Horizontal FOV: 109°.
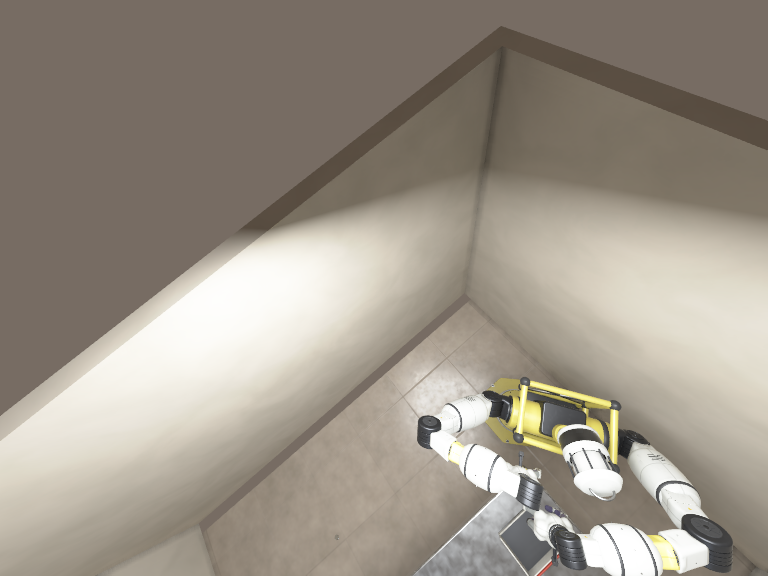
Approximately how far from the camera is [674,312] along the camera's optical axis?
1.07 metres

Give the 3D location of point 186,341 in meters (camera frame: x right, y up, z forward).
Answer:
(-0.687, -0.186, 0.948)

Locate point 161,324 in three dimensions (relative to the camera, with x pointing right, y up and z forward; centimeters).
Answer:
(-68.1, -11.2, 83.5)

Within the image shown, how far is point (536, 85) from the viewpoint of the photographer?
90.9 cm

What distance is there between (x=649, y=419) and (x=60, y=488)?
10.011 ft

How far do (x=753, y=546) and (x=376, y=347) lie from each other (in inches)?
110.38

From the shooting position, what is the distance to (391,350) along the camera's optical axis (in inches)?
111.46

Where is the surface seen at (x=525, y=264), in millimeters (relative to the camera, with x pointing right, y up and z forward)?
(878, 146, 1691)

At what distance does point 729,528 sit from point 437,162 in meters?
3.14

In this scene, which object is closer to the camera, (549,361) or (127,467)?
(127,467)

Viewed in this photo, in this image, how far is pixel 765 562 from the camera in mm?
1789

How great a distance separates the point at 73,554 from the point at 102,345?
1765 mm

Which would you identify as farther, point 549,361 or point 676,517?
point 549,361

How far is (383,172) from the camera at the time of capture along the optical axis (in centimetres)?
97.5

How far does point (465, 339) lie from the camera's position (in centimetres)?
290.5

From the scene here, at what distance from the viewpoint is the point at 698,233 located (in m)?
0.82

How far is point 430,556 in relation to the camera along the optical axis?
5.498ft

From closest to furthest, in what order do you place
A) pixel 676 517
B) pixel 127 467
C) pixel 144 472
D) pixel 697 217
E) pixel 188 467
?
pixel 697 217 → pixel 676 517 → pixel 127 467 → pixel 144 472 → pixel 188 467

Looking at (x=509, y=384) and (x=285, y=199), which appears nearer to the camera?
(x=285, y=199)

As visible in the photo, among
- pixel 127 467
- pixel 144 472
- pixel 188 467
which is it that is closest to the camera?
pixel 127 467

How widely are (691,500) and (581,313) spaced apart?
852 mm

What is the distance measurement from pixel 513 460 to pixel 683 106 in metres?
2.69

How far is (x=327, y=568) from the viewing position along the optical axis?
244.7cm
